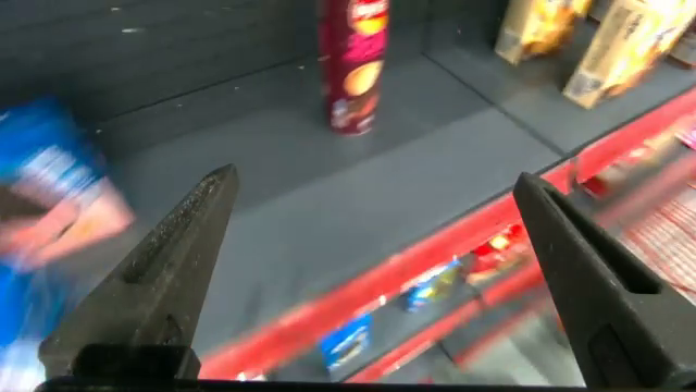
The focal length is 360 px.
**Question:** How much distance separates the camera from the spot at 184,132 (cm)? Digits only.
**Answer:** 44

**Question:** Please identify which of the spot at 407,123 and the spot at 481,209 is nearest the camera.
**Answer:** spot at 481,209

**Question:** Which object lies further away from the lens, the spot at 132,148 or the spot at 377,360?
**Answer:** spot at 377,360

**Question:** How far off is the spot at 377,360 from the spot at 634,23 (cm)? Digits only.
**Answer:** 63

**Question:** Is the spot at 634,23 nearer than 20 cm to the camera or not?
**Answer:** No

**Question:** what's the real distance the spot at 481,209 to the spot at 132,148
Give it in cm. Digits only.
**Answer:** 41

**Question:** Estimate how far from the lens the spot at 121,166 is. Give it in cm. Digits only.
**Answer:** 41

**Question:** For the log: distance between the spot at 184,132 and the spot at 121,166 (cm)? Digits only.
**Answer:** 8

